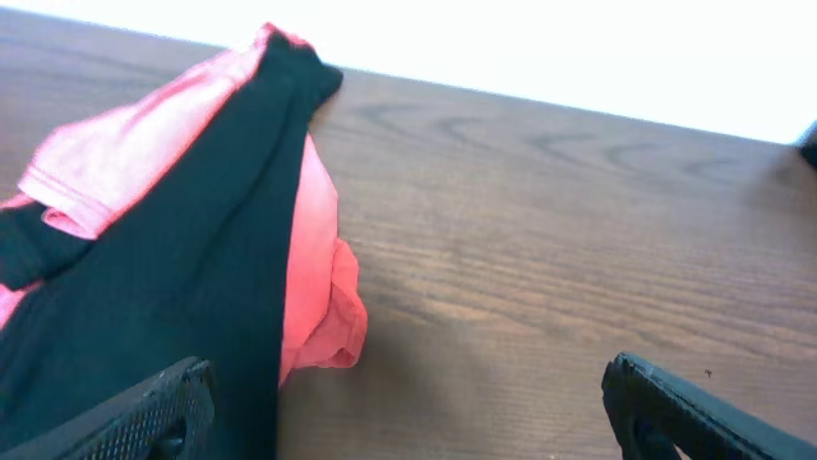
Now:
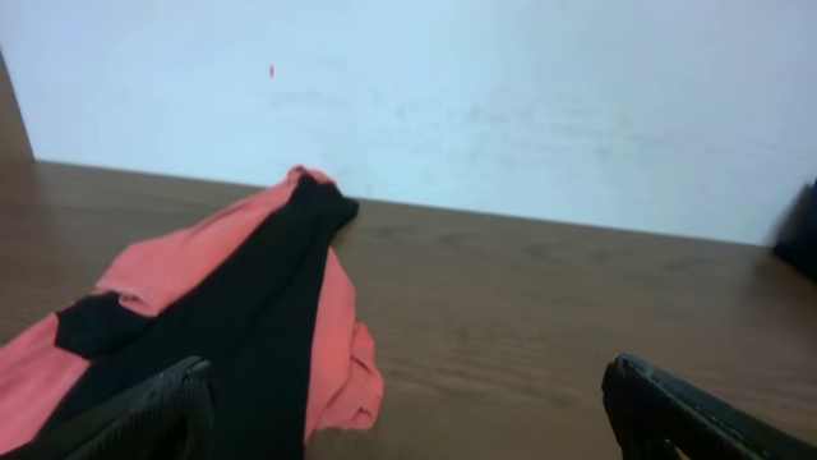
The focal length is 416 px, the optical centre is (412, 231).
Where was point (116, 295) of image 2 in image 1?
[41, 208]
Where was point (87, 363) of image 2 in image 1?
[18, 295]
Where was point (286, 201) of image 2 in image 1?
[252, 73]
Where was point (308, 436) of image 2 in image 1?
[283, 378]
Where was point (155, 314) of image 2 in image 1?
[93, 236]
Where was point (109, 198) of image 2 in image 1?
[22, 53]
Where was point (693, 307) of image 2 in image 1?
[704, 221]
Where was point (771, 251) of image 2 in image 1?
[796, 151]
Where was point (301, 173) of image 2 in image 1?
[271, 31]
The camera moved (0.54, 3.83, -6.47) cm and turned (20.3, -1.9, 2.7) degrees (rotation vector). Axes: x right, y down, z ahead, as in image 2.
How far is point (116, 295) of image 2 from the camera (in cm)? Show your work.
Match in image 1: (41, 208)
Lens distortion: small
With the camera's turn undone = (41, 208) rotated by (-20.3, 1.9, -2.7) degrees = (50, 376)
Disparity in y = 376 − 295 = 81 px
Pixels from centre = 376 − 231 = 145 px
Depth = (focal length × move down − pixels from centre × move ahead) / disparity = (416 × 3.83 − 145 × (-6.47)) / 81 = (1593.28 − (-938.15)) / 81 = 2531.43 / 81 = 31.3 cm
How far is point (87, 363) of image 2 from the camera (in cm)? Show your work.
Match in image 1: (18, 295)
Lens distortion: small
With the camera's turn undone = (18, 295) rotated by (-20.3, 1.9, -2.7) degrees = (0, 478)
Disparity in y = 478 − 363 = 115 px
Pixels from centre = 478 − 231 = 247 px
Depth = (focal length × move down − pixels from centre × move ahead) / disparity = (416 × 3.83 − 247 × (-6.47)) / 115 = (1593.28 − (-1598.09)) / 115 = 3191.37 / 115 = 27.8 cm
